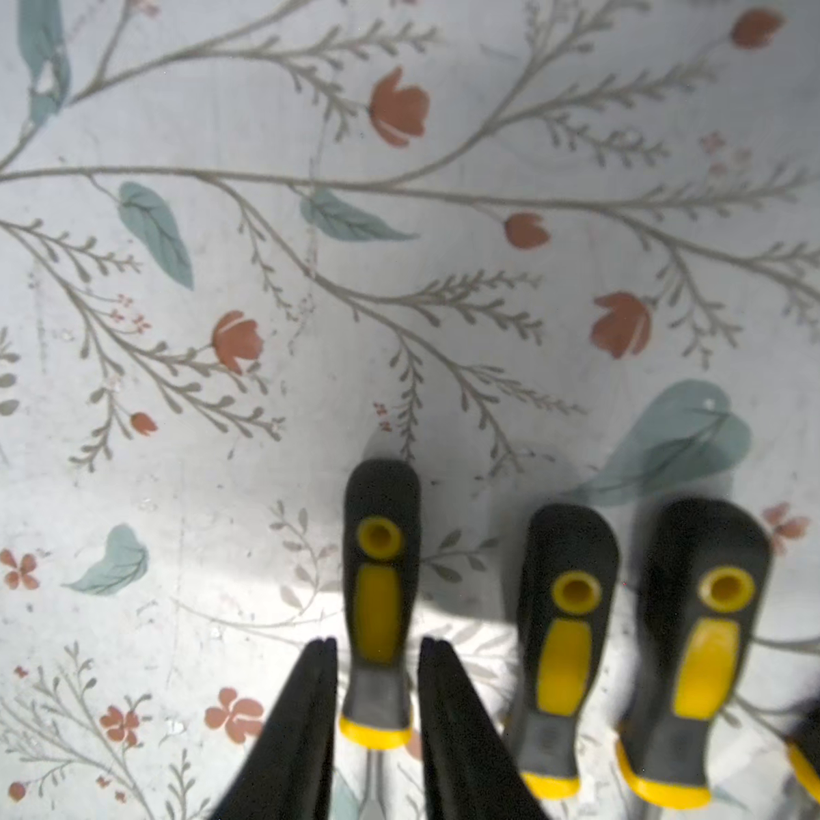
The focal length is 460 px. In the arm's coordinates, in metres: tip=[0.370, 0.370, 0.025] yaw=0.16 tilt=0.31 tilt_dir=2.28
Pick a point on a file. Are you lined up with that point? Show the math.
File: at (380, 555)
Spot straight below the gripper: (385, 663)
Gap right in the image ≈ 0.000 m
Gap up in the image ≈ 0.025 m
Image right, in the arm's axes = (cos(yaw), sin(yaw)) = (cos(0.16), sin(0.16)) = (0.987, 0.159)
Image up, in the arm's axes = (-sin(yaw), cos(yaw)) = (-0.159, 0.987)
Move = gap right · image right + gap up · image up = 0.000 · (0.987, 0.159) + 0.025 · (-0.159, 0.987) = (-0.004, 0.025) m
Goal = tip + move = (0.370, 0.370) + (-0.004, 0.025) = (0.366, 0.395) m
Length of the move = √((-0.004)² + 0.025²) = 0.025 m
Lined up (within 0.02 m)? 0.025 ≥ 0.02, so no
